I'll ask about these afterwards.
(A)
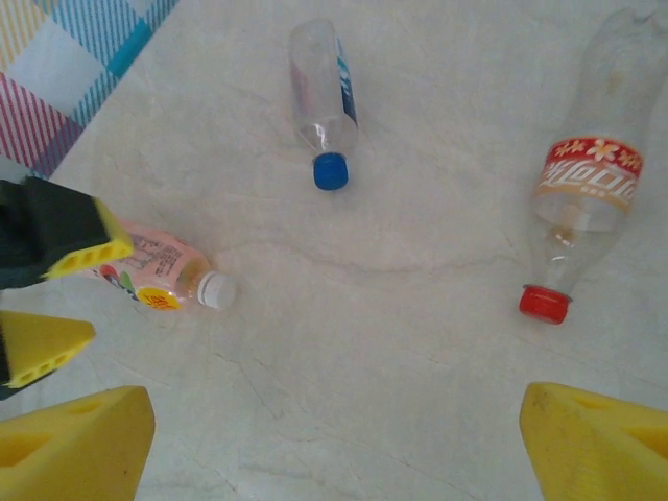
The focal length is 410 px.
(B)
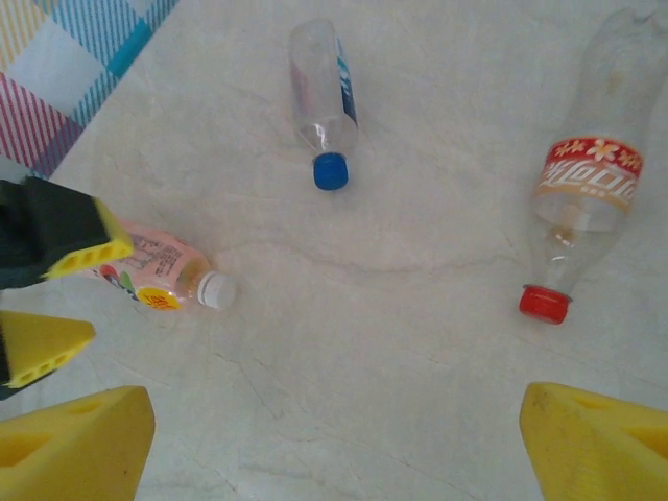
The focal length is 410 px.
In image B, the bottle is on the right.
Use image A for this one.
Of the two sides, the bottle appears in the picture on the right.
